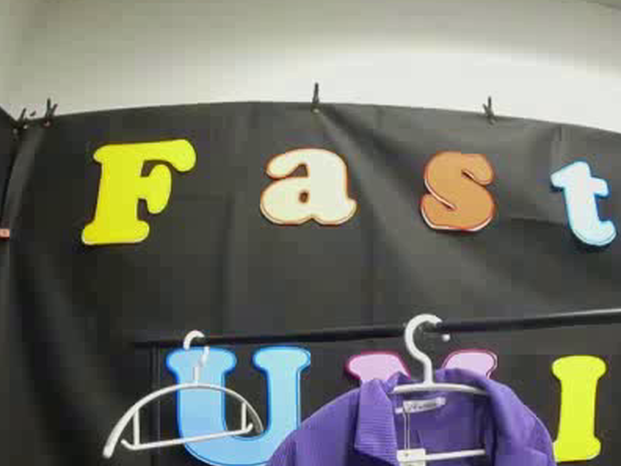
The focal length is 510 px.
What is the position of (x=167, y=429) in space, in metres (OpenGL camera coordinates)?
(-0.340, -0.499, -1.040)

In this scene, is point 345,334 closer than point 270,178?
Yes

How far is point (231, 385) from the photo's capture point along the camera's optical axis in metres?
1.078

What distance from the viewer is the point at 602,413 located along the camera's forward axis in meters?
1.057

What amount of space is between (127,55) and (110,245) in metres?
1.122

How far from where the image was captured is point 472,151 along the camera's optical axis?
1343 mm

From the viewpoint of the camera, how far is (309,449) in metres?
0.514

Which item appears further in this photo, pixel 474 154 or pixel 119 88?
pixel 119 88

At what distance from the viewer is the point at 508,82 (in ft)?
5.874

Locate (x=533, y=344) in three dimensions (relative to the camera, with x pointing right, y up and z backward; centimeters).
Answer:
(55.1, -29.4, -111.6)

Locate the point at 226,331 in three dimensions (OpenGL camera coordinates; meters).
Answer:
(-0.197, -0.255, -1.128)

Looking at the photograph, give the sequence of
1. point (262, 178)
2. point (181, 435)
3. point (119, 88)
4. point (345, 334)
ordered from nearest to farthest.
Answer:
1. point (345, 334)
2. point (181, 435)
3. point (262, 178)
4. point (119, 88)

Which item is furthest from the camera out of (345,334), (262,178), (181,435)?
(262,178)

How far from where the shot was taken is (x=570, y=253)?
4.003 ft

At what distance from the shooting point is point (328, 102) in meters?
1.408

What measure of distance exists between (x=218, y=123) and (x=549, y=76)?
135.9 cm

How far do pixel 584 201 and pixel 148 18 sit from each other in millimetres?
1893

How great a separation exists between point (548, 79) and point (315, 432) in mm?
1879

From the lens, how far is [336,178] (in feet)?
4.227

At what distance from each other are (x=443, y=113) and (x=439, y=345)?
77.1 centimetres

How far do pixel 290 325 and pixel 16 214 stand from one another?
82.4 centimetres

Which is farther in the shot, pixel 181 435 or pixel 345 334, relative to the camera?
pixel 181 435

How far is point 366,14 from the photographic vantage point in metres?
1.968
